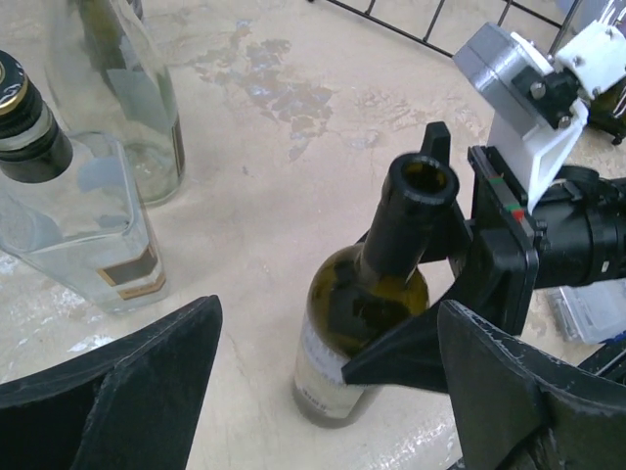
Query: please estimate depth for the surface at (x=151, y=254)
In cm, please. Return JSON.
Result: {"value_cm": 29.6}
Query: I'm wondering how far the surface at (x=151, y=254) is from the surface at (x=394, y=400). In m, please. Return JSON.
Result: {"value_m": 0.275}
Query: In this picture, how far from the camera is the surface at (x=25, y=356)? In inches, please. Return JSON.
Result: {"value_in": 14.7}
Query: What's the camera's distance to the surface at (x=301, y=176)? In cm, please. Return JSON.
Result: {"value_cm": 48.2}
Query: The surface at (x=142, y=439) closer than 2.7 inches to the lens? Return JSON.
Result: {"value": false}
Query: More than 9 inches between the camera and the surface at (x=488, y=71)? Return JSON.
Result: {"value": false}
